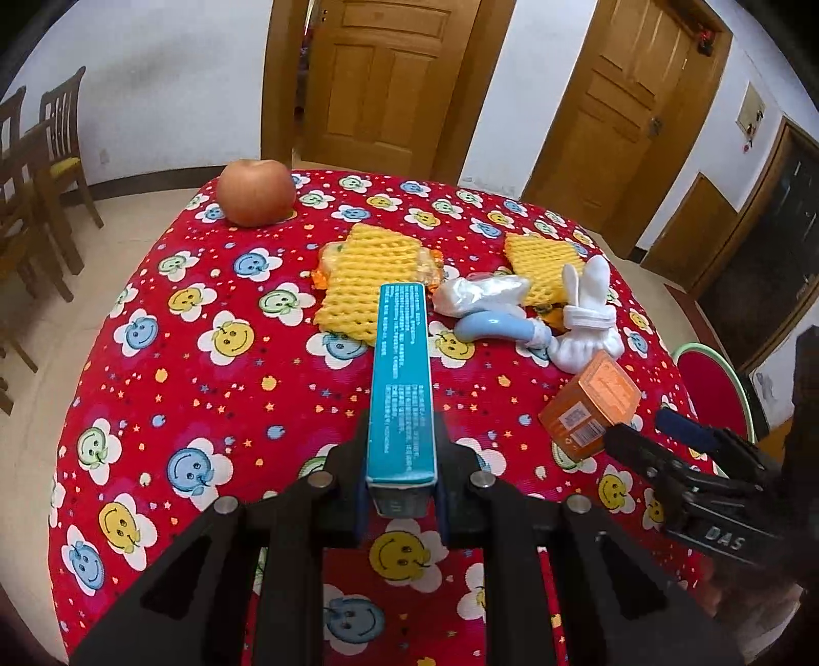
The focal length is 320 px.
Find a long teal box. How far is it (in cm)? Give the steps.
Location: (401, 379)
Edges: (370, 400), (433, 407)
Apparent size = √((433 − 370)² + (407 − 400)²) = 63 px
Real size ≈ 1.9 cm
Distance from the camera = focal length × real size ÷ apparent size = 320 × 1.9 ÷ 63 = 9.7 cm
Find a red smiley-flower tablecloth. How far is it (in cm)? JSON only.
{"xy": [204, 389], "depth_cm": 15.3}
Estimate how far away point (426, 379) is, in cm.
10.1
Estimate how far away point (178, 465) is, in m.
0.123
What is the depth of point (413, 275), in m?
0.208
